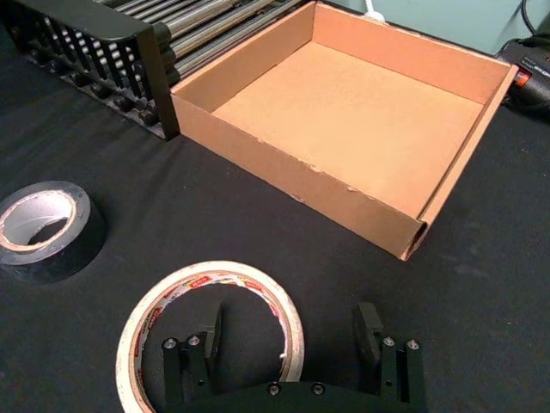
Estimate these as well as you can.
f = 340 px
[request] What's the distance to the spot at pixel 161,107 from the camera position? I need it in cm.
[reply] 24.5
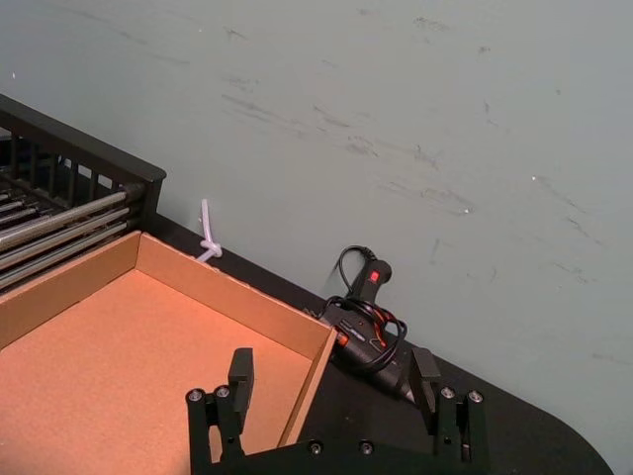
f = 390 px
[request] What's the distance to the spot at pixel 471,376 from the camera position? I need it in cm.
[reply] 40.2
